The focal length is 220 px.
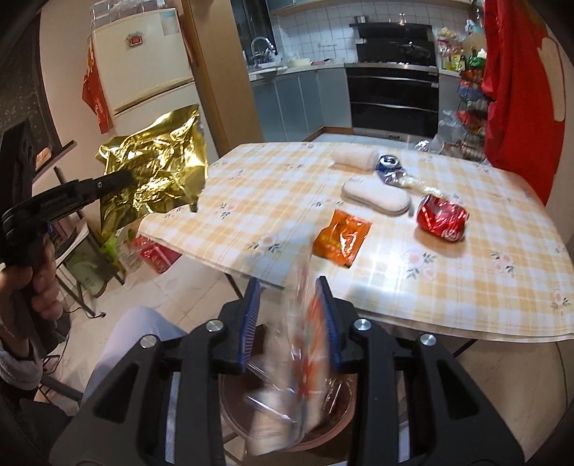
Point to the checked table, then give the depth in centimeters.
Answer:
(466, 286), 25.1 centimeters

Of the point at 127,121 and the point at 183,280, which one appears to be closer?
the point at 127,121

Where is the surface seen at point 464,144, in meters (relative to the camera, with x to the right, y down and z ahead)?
(1.232, -0.596, 1.088)

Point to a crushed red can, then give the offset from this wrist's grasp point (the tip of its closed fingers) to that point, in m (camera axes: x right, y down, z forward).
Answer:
(443, 217), offset (0.269, -0.059, 0.186)

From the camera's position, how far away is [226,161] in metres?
0.801

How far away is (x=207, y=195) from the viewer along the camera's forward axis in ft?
2.009

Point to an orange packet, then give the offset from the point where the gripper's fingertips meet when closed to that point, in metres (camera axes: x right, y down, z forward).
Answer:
(341, 238), offset (0.091, -0.022, 0.245)

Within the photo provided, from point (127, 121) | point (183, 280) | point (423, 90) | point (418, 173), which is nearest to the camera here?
point (418, 173)

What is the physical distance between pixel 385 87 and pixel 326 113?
0.711 metres

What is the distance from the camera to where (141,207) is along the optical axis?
0.177 meters

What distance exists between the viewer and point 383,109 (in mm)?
1750

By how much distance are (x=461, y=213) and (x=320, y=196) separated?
1.007ft

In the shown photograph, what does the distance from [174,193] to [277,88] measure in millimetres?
1664

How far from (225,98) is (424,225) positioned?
117.7cm

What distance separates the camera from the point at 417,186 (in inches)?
17.35

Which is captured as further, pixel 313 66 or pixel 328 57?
pixel 328 57

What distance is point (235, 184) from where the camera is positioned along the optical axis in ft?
2.066

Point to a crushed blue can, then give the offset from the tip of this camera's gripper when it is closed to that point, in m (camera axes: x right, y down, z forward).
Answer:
(389,166), offset (0.258, -0.198, 0.377)

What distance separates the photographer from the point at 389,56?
1.560 m

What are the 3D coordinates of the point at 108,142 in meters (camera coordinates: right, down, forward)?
(-0.202, -0.098, 0.172)

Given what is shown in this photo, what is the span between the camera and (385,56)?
159.8cm
